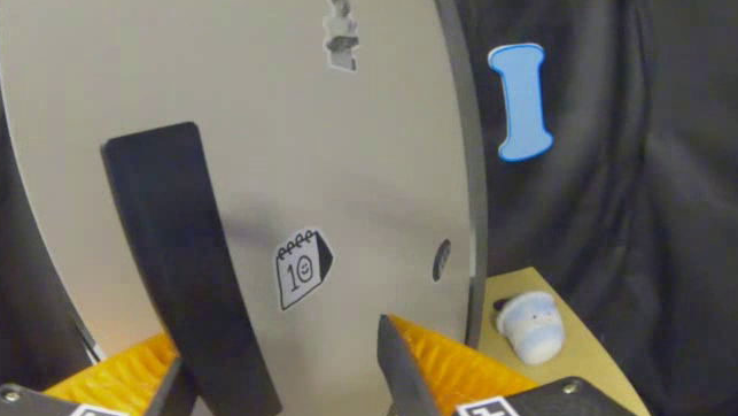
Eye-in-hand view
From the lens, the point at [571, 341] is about 25 inches away.
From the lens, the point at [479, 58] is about 31 inches away.
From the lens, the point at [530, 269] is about 42 inches away.
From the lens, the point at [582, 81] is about 32 inches away.
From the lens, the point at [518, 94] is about 33 inches away.
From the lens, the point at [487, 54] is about 31 inches away.
